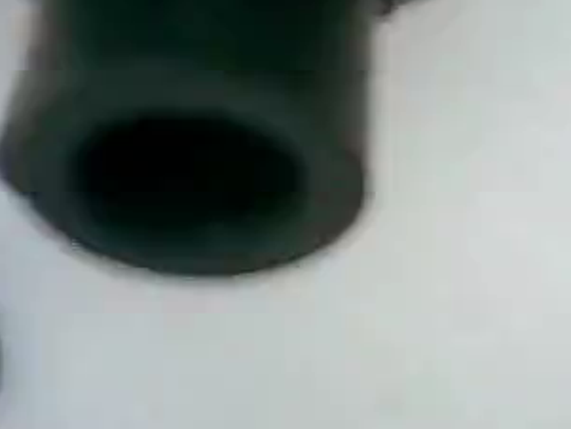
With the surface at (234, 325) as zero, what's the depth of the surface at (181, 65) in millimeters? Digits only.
-179

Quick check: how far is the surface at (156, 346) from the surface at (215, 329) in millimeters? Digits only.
16

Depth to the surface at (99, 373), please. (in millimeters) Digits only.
226

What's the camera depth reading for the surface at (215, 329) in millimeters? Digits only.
229

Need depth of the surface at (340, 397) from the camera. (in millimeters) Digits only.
217

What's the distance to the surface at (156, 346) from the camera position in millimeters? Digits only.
229

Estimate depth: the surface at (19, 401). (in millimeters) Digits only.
225

